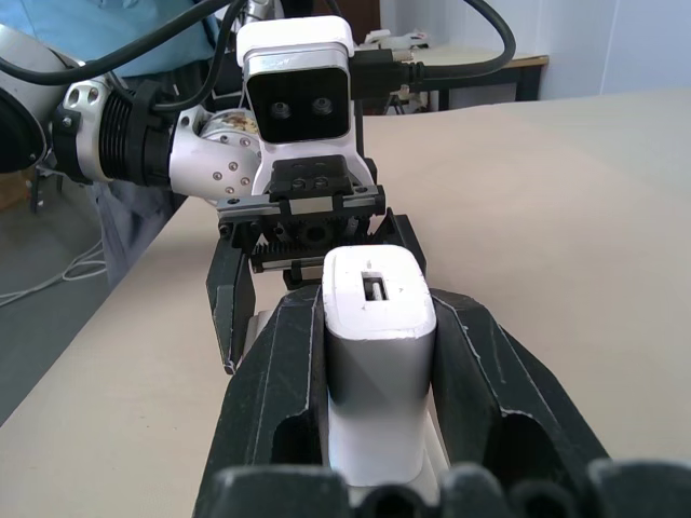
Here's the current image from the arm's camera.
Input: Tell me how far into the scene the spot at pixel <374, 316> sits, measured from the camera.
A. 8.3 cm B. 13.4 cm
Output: A
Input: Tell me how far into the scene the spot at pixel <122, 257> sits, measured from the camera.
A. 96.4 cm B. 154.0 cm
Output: A
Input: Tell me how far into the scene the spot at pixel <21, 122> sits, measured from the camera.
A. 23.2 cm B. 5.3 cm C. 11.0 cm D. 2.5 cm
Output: A
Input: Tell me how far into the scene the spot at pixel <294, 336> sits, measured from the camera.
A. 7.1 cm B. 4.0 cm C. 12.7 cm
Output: A
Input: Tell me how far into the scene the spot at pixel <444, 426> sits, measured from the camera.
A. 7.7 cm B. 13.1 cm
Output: A
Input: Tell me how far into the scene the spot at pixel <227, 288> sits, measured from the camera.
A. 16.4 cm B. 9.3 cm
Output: A
